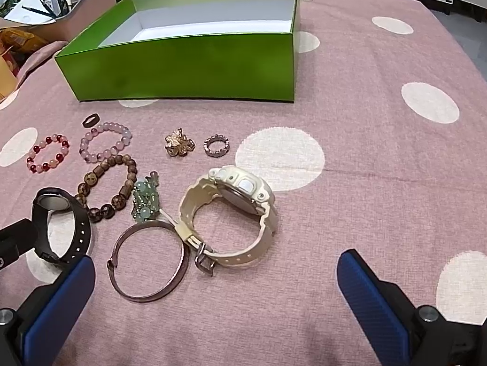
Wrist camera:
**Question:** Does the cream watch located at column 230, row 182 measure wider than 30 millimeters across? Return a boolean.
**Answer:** True

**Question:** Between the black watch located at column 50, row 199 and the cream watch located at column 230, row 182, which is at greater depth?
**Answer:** The black watch.

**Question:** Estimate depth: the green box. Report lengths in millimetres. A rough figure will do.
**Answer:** 234 millimeters.

